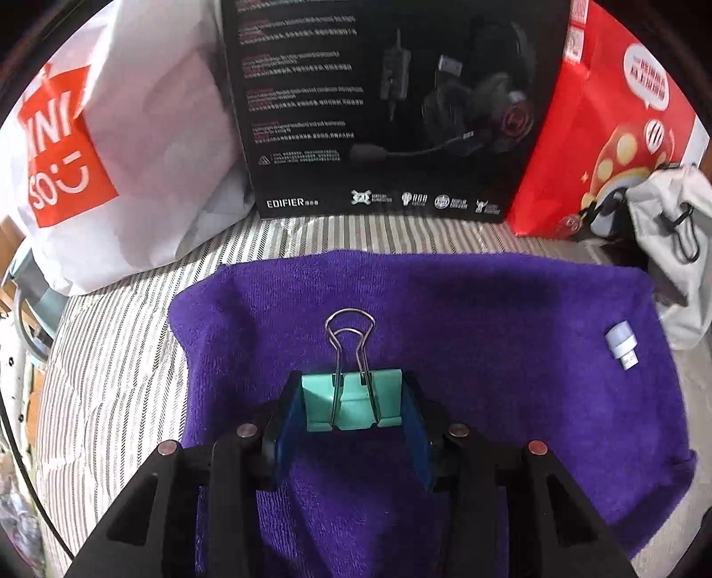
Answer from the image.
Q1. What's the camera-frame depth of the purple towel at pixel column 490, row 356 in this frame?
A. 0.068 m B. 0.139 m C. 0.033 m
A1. B

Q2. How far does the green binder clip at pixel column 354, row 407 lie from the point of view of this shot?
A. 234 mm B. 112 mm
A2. B

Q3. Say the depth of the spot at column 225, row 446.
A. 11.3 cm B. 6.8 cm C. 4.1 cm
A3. B

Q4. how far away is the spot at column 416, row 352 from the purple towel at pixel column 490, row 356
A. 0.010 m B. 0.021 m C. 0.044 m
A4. C

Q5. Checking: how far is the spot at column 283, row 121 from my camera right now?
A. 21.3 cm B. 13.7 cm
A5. B

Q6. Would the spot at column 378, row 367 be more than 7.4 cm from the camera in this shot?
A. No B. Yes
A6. B

